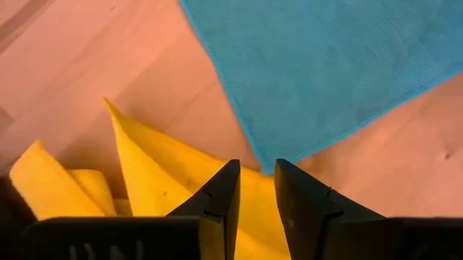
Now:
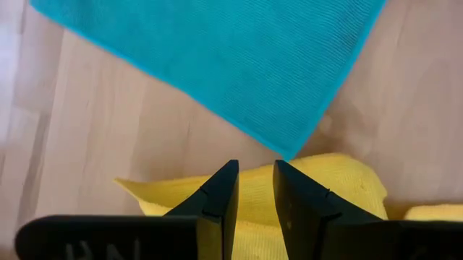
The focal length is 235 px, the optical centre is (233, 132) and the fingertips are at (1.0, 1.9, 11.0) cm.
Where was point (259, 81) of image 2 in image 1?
[280, 98]
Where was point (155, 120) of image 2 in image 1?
[169, 69]
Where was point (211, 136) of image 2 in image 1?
[212, 114]
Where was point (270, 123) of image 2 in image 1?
[268, 136]
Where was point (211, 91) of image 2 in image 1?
[236, 78]
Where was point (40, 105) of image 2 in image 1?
out of view
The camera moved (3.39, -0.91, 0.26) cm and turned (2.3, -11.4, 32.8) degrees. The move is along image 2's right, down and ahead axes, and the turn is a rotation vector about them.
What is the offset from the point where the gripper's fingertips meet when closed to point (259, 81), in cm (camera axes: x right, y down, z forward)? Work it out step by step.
Match in image 1: (280, 98)
Lens distortion: small
With the camera's turn undone = (280, 98) rotated by (-2.3, 11.4, -32.8) degrees = (303, 71)
Parallax in x = 303 - 259 = 44 px
Pixels from centre = 303 - 233 = 70 px
Depth = (focal length * move right - pixels from centre * move ahead) / parallax = (235 * 3.39 - 70 * 0.26) / 44 = (796.65 - 18.2) / 44 = 778.45 / 44 = 17.7 cm
Right of the camera = (x - centre x) * depth / focal length = (259 - 233) * 17.7 / 235 = 2.0 cm
Down from the camera = (y - centre y) * depth / focal length = (81 - 132) * 17.7 / 235 = -3.8 cm
From the fingertips = (right, down, depth) - fingertips = (2.0, -3.8, 17.7) - (1.0, 1.9, 11.0) = (1.0, -5.7, 6.7) cm
Between the fingers? no
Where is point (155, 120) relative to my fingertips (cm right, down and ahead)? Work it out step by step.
Match in image 1: (169, 69)
Lens distortion: small
With the camera's turn undone = (169, 69) rotated by (-2.3, 11.4, -32.8) degrees = (195, 111)
Parallax in x = 195 - 155 = 40 px
Pixels from centre = 195 - 233 = -38 px
Depth = (focal length * move right - pixels from centre * move ahead) / parallax = (235 * 3.39 - (-38) * 0.26) / 40 = (796.65 - (-9.88)) / 40 = 806.53 / 40 = 20.2 cm
Right of the camera = (x - centre x) * depth / focal length = (155 - 233) * 20.2 / 235 = -6.7 cm
Down from the camera = (y - centre y) * depth / focal length = (120 - 132) * 20.2 / 235 = -1.0 cm
From the fingertips = (right, down, depth) - fingertips = (-6.7, -1.0, 20.2) - (1.0, 1.9, 11.0) = (-7.7, -2.9, 9.2) cm
Between the fingers? no
